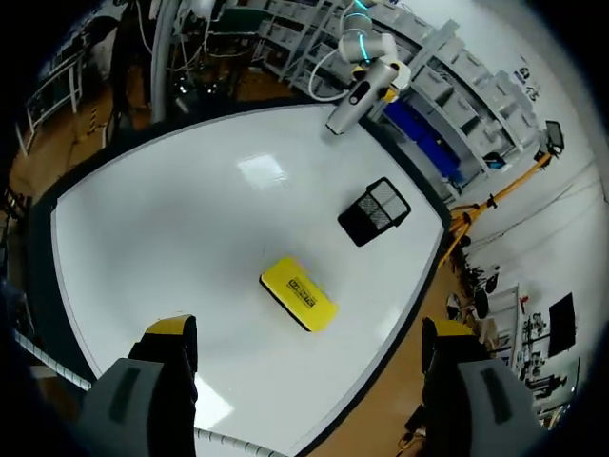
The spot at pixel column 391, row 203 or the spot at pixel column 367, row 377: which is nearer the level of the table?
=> the spot at pixel column 367, row 377
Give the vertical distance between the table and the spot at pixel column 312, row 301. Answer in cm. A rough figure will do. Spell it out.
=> three centimetres
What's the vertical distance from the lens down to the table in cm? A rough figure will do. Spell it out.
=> twenty-seven centimetres
